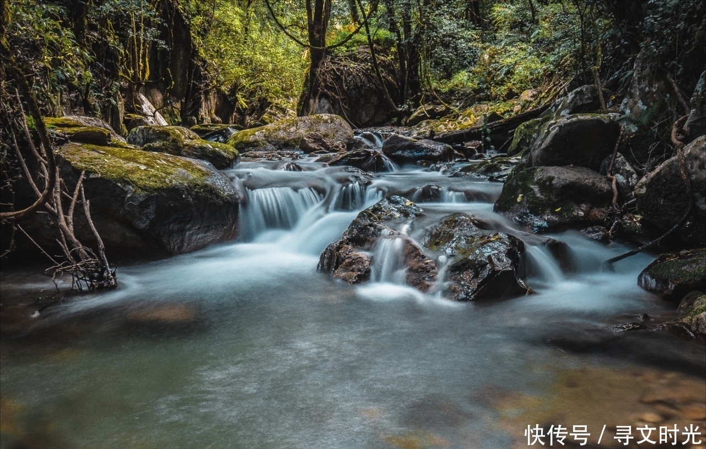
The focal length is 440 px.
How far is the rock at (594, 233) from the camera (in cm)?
557.4
